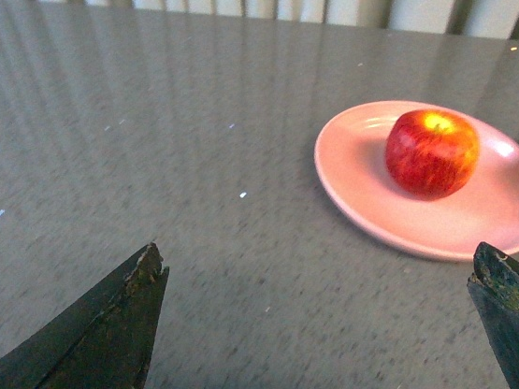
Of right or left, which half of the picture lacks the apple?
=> left
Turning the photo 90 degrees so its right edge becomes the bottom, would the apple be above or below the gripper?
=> below
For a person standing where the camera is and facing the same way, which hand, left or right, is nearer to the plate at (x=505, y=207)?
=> right
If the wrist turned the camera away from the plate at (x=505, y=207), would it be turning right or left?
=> left
